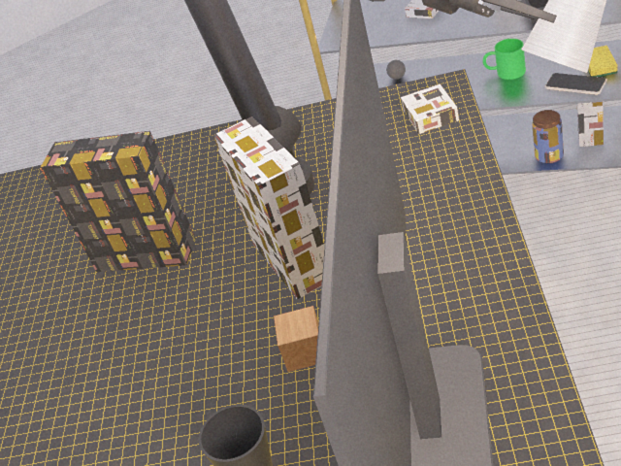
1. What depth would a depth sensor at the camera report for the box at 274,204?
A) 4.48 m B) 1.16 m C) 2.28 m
B)
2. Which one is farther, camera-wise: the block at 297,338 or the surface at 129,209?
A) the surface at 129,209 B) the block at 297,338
A)
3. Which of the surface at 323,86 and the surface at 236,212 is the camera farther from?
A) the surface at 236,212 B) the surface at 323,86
B)
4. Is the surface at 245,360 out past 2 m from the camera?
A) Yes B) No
B)
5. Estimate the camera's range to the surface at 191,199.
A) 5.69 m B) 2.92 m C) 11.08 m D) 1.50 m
D)
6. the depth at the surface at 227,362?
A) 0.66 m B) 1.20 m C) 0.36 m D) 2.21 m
B)
